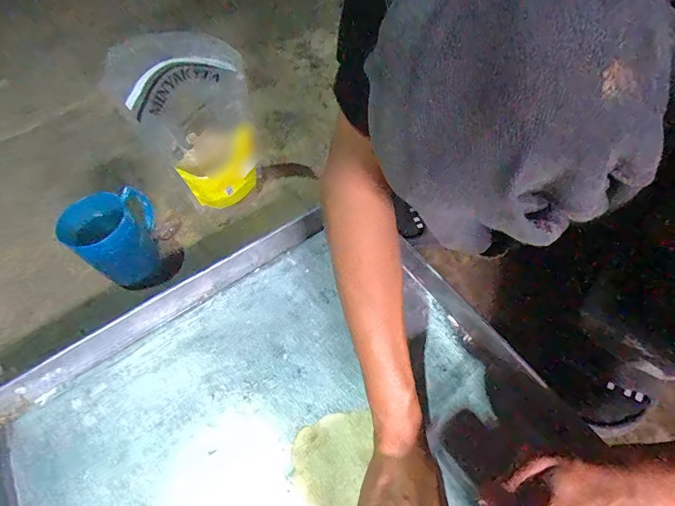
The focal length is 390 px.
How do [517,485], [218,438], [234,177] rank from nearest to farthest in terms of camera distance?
[517,485], [218,438], [234,177]

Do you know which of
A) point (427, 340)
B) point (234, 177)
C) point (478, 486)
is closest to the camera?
point (478, 486)

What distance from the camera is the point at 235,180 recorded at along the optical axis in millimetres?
564

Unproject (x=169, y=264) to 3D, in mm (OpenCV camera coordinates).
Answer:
(-231, 16, 532)

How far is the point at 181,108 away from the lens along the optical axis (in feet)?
1.517

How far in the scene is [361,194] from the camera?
318 mm

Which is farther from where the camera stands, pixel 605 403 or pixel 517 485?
pixel 605 403

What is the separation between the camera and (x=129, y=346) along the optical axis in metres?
0.470

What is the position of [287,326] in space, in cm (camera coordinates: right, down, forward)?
(-6.4, 9.3, 48.8)

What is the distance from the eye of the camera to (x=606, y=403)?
0.391m

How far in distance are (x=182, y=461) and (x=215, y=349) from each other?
12.1cm

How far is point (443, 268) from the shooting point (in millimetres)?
531

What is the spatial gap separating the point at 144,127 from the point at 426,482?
47.9cm

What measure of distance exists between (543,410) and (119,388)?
0.470 metres

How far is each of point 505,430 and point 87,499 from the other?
434 mm

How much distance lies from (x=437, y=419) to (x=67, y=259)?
0.519 metres

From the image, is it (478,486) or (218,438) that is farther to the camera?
(218,438)

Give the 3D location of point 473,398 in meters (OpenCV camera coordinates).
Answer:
(0.151, 0.162, 0.431)

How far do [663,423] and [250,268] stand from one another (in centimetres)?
50.8

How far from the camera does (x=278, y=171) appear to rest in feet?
2.070

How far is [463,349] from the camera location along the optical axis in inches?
18.14

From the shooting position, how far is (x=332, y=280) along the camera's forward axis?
1.697 ft
